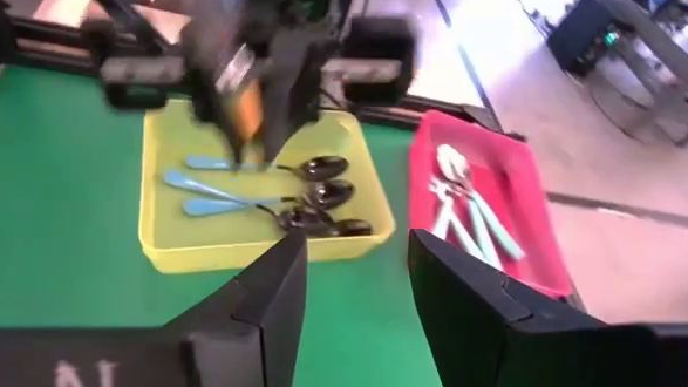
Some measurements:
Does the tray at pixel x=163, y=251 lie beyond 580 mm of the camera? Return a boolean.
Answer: False
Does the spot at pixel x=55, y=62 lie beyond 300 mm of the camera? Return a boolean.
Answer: True
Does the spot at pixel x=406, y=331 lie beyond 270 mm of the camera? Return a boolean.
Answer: True
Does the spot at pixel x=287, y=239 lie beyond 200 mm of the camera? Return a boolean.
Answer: False
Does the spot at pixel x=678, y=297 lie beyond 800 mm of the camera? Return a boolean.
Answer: True
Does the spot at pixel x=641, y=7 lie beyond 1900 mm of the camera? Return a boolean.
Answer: True
